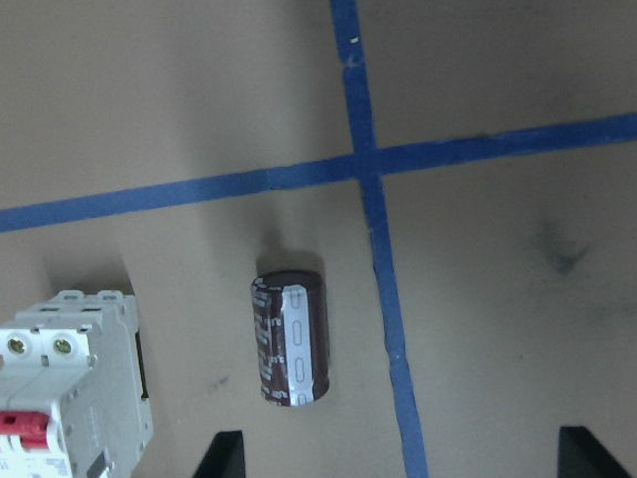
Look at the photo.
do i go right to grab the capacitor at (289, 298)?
No

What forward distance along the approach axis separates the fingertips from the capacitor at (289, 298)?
Roughly 0.048 m

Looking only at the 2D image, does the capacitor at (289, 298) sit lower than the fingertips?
No

